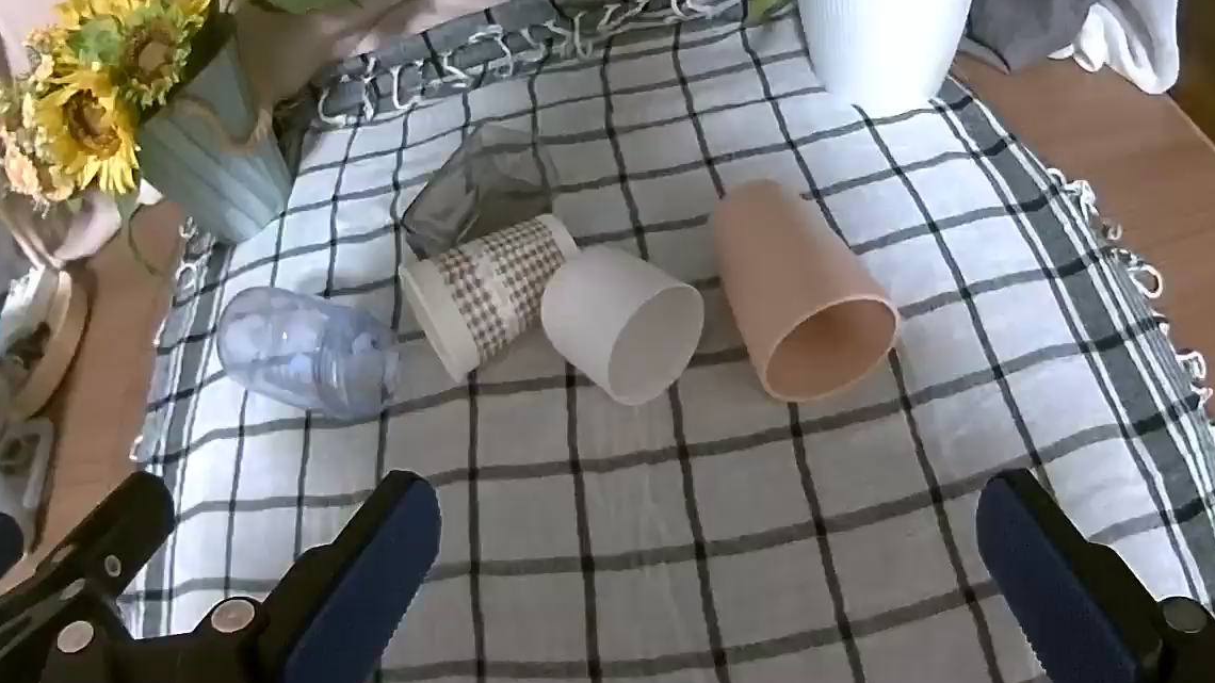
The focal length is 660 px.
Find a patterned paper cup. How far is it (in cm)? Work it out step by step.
Pixel: (474, 297)
Endpoints: (474, 240), (522, 331)
Span in the image = √((522 − 474)² + (331 − 240)²) = 103 px
Actual span ≈ 5.6 cm
Depth = focal length × actual span ÷ span in the image = 660 × 5.6 ÷ 103 = 35.9 cm
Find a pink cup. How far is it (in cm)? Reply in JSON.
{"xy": [771, 278], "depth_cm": 31.2}
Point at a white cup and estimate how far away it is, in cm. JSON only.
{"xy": [617, 316], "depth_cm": 30.3}
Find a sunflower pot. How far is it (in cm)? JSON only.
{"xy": [208, 148], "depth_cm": 39.4}
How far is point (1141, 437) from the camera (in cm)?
29.3
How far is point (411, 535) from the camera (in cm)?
9.2
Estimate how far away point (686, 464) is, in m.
0.32
